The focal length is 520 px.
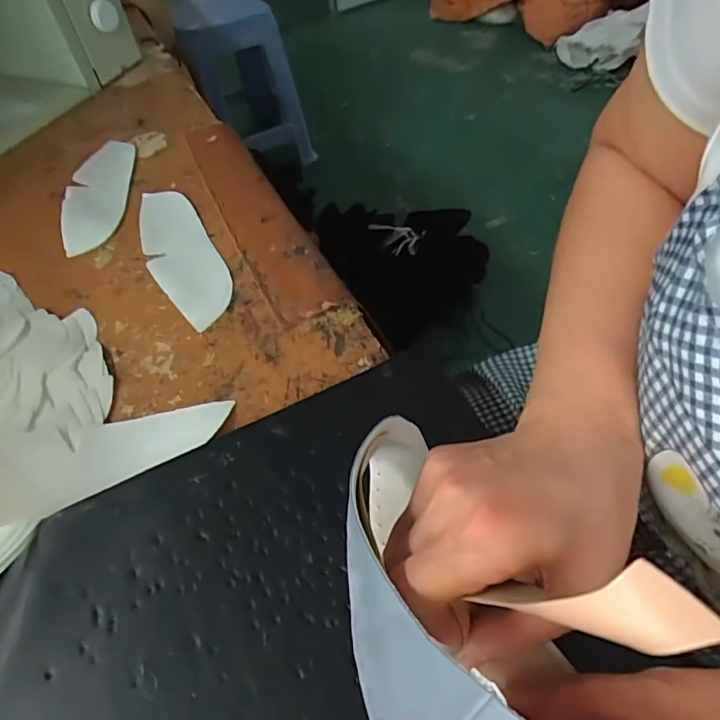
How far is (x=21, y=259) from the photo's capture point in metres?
0.47

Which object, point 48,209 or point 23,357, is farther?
point 48,209

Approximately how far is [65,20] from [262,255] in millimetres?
469

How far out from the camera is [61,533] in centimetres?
28.6

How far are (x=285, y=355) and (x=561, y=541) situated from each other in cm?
23.7

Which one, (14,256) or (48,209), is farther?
(48,209)

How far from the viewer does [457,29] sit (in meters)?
2.36

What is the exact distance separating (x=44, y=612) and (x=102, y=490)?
0.216 feet

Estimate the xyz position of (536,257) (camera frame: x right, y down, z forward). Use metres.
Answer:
(0.483, -0.281, 1.433)

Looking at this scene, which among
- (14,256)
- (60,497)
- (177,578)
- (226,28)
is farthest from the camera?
(226,28)

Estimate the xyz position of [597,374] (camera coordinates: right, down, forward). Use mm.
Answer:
(115, 7, 253)

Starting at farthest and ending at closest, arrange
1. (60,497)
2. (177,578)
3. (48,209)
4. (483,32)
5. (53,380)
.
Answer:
(483,32), (48,209), (53,380), (60,497), (177,578)

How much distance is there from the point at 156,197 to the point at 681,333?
47.9 cm

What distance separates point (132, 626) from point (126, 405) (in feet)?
0.51

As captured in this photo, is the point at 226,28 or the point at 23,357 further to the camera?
the point at 226,28

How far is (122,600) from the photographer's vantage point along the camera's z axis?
0.26 m

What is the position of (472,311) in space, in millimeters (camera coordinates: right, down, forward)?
(272, -117, 1271)

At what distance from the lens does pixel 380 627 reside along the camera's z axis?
0.622 ft

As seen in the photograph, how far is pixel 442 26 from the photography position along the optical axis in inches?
94.99

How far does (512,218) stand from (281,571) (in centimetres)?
145.2

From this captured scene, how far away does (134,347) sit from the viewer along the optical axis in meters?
0.40

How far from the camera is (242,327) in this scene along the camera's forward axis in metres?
0.40

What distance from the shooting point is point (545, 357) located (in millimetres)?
275
